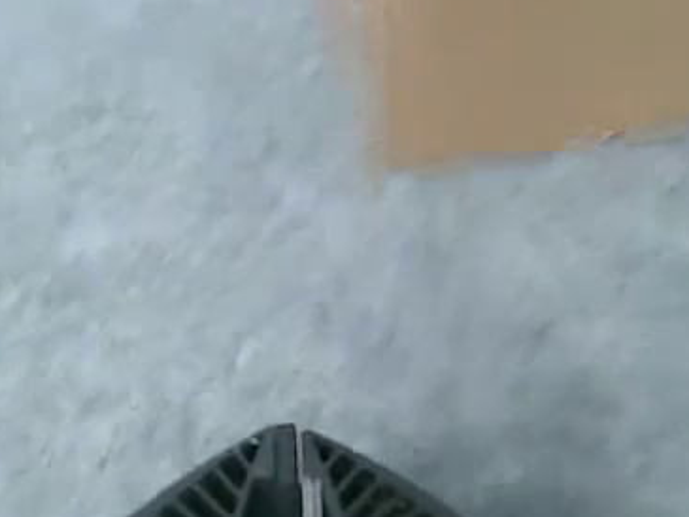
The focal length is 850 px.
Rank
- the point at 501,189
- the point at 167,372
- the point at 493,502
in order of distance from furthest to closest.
1. the point at 501,189
2. the point at 167,372
3. the point at 493,502

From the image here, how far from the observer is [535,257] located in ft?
0.77

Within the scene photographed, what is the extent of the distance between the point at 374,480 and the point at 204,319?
0.12 metres

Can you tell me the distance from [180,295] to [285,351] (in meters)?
0.03

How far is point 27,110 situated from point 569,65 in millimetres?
164

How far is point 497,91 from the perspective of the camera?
233 millimetres

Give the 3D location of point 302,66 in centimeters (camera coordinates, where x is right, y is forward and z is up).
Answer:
(-1.4, 28.1, 6.2)

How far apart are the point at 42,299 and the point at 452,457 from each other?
11.6 cm

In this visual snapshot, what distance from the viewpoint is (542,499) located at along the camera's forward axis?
19.4 centimetres

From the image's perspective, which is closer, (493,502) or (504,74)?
(493,502)

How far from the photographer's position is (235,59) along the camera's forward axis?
283 millimetres

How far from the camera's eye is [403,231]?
24.1 cm

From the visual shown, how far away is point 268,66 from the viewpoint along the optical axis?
0.28 metres

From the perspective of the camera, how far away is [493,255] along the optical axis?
0.772 feet

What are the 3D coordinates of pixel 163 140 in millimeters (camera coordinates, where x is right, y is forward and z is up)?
(-55, 263, 36)

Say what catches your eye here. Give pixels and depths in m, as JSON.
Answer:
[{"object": "box", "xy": [635, 21], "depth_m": 0.223}]

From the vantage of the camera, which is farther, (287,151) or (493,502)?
(287,151)

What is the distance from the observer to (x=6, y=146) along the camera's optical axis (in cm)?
26.1
